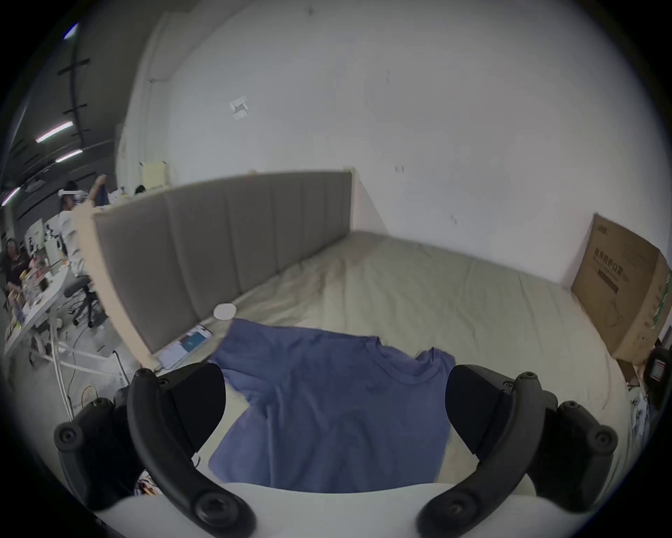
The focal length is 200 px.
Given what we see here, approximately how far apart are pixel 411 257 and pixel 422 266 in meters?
0.082

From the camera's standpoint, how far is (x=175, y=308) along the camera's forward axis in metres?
0.368

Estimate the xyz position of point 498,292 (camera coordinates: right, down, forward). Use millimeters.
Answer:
(638, 88, 609)

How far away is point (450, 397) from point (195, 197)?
1.734ft

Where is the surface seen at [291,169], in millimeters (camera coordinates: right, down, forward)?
(-317, -705, 1261)

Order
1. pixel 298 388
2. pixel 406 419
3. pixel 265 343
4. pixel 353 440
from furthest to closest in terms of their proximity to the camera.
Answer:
pixel 265 343 → pixel 298 388 → pixel 406 419 → pixel 353 440

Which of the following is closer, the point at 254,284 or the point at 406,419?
the point at 406,419

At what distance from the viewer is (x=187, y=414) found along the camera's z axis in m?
0.046

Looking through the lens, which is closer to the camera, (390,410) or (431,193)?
(390,410)

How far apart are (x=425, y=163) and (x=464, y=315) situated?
0.782 m

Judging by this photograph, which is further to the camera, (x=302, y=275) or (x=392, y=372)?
(x=302, y=275)

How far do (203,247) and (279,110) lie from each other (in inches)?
50.69

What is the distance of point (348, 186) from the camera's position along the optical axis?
40.88 inches

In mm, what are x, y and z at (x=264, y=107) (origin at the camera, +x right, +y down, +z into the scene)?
(-554, -1251, 1126)

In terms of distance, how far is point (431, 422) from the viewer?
0.243 m

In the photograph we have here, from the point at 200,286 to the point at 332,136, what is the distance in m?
1.087

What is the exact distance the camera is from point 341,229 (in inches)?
42.33

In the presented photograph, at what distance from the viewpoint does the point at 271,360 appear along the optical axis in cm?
36.4

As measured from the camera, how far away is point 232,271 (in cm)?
51.3

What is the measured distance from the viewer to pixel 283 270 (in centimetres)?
71.2

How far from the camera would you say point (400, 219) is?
41.71 inches

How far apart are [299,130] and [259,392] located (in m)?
1.406

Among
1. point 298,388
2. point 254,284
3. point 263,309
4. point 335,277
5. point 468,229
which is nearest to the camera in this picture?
point 298,388
